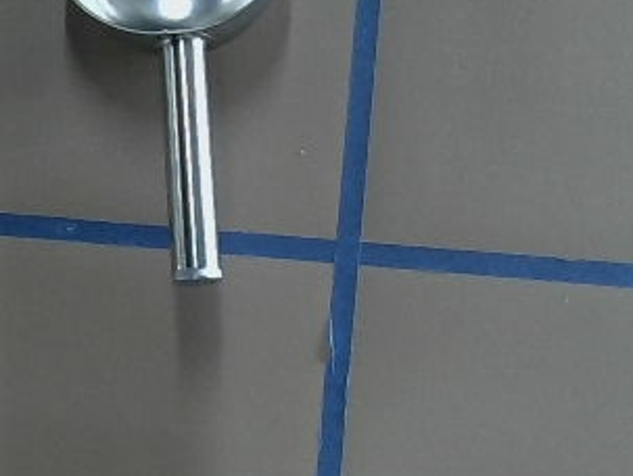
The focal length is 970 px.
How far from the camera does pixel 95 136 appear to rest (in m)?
0.41

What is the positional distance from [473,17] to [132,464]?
237mm

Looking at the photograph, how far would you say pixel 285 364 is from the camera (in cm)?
40.6

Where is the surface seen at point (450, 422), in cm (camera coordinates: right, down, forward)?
(5.4, 7.6, 40.7)

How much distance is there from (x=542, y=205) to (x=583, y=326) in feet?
0.17

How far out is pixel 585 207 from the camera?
0.41 meters

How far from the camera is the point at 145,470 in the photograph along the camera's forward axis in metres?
0.40

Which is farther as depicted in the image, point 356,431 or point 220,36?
point 356,431

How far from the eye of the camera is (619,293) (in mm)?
413

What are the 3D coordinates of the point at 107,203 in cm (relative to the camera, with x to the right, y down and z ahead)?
(-9.0, -1.5, 40.8)

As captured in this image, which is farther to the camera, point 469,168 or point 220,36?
point 469,168

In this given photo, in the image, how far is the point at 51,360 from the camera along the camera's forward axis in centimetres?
40.3

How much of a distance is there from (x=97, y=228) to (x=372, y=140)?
123 millimetres

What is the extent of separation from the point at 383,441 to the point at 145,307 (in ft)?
0.37

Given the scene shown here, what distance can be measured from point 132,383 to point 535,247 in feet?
0.58

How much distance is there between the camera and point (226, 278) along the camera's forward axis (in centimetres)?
40.8

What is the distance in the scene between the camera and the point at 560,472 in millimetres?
407

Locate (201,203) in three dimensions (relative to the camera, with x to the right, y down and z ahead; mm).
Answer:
(-43, -13, 356)

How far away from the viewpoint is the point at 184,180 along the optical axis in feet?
1.17

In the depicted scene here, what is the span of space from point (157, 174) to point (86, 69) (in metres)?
0.06
